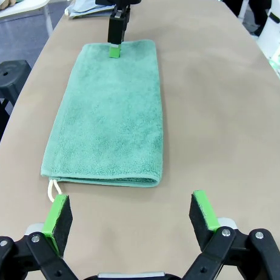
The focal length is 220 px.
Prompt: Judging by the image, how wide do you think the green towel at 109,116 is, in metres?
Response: About 0.182 m across.

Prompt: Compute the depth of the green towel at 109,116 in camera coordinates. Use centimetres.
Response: I'd say 36.7 cm.

